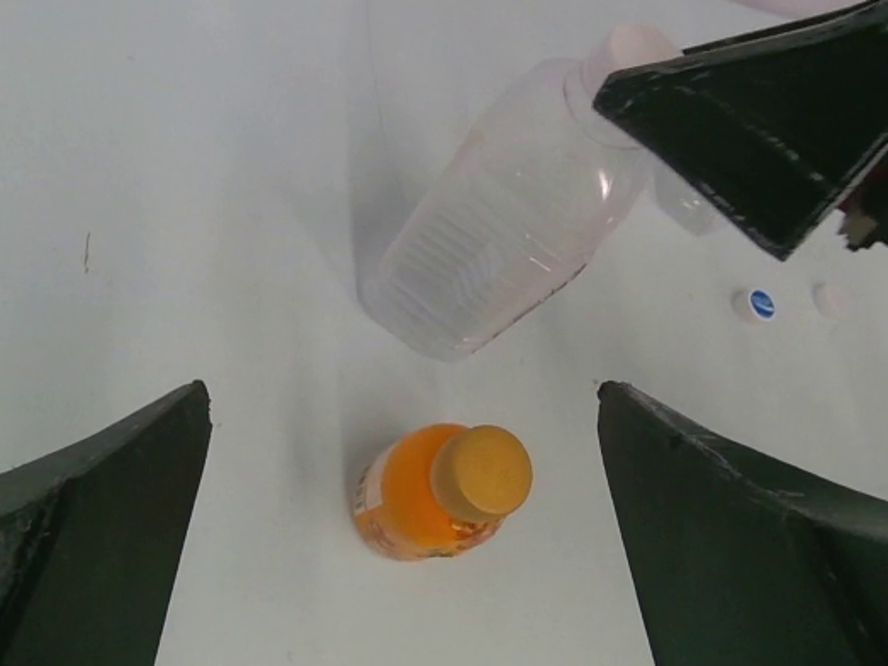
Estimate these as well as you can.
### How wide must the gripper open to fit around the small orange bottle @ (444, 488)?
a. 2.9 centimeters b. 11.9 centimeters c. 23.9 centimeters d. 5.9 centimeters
d. 5.9 centimeters

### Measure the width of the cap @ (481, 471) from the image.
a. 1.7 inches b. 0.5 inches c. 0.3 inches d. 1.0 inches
a. 1.7 inches

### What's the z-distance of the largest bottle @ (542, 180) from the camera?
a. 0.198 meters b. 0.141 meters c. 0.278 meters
c. 0.278 meters

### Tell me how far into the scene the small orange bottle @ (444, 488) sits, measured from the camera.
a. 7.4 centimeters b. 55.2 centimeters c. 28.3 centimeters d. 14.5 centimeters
c. 28.3 centimeters

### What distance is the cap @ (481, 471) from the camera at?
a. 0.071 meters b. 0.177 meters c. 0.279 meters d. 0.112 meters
c. 0.279 meters

